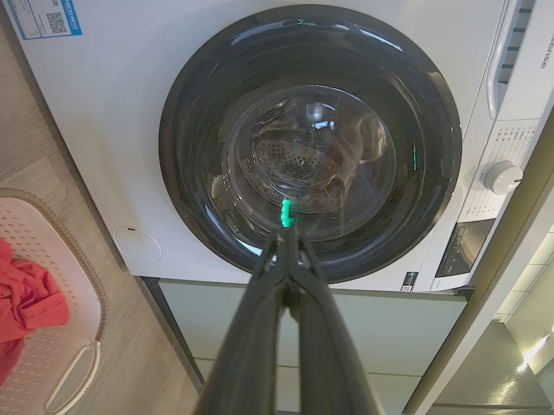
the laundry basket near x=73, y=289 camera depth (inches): 18.0
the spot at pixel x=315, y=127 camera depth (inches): 17.9
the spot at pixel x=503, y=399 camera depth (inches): 46.3
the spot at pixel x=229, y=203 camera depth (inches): 20.5
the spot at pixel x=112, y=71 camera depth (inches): 17.1
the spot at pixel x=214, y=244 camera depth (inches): 21.8
